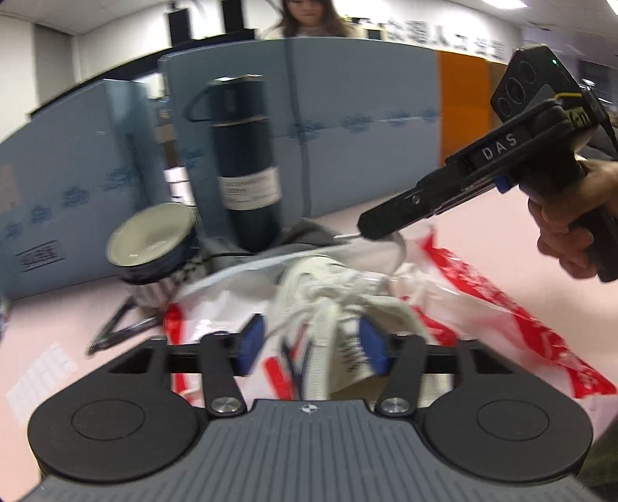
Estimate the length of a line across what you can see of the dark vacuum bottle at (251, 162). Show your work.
Real span ~ 6.4 cm
Endpoints: (216, 168), (274, 159)
Apparent span = sqrt((274 - 216)**2 + (168 - 159)**2) = 59 px
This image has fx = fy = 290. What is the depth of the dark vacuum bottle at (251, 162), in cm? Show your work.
Distance = focal length * real span / apparent span = 290 * 6.4 / 59 = 31.5 cm
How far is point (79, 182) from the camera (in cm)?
30.1
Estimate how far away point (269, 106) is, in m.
0.345
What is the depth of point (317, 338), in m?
0.165
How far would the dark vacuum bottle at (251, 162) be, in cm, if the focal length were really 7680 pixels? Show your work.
Distance = focal length * real span / apparent span = 7680 * 6.4 / 59 = 833.1 cm
